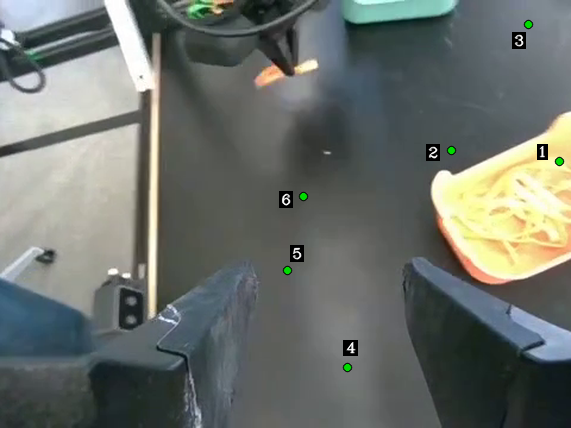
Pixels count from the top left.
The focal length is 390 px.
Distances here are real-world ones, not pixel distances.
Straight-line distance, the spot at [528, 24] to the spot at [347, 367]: 42.6 cm.
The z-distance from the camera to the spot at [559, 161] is 33.7 cm.
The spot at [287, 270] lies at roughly 38.2 cm from the camera.
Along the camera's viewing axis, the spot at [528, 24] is 42.6 cm out.
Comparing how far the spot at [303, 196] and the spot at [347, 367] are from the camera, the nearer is the spot at [347, 367].
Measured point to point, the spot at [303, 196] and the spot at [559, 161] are 24.1 cm apart.
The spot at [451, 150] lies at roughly 38.7 cm from the camera.
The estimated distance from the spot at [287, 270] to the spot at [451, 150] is 20.7 cm.
